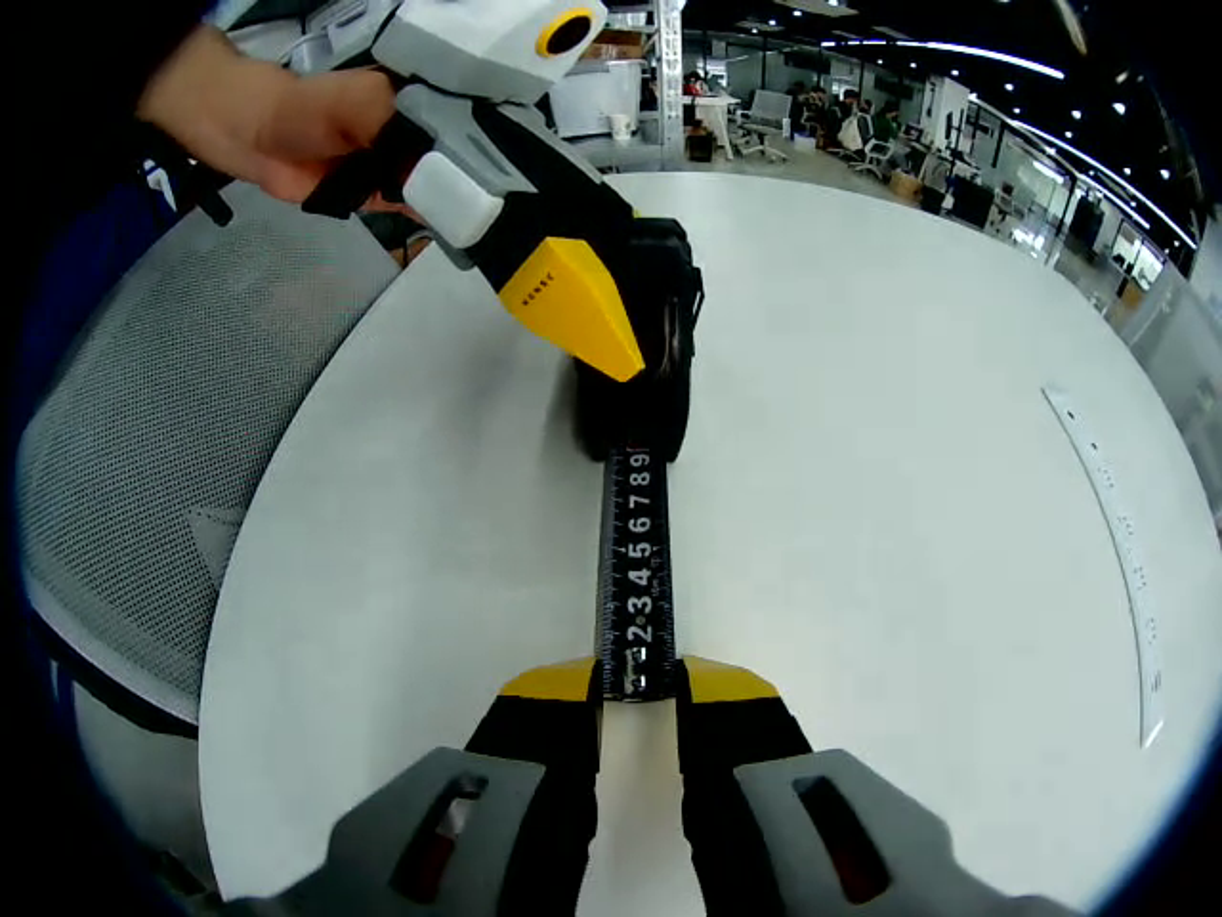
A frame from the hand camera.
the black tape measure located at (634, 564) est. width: 2.2cm.
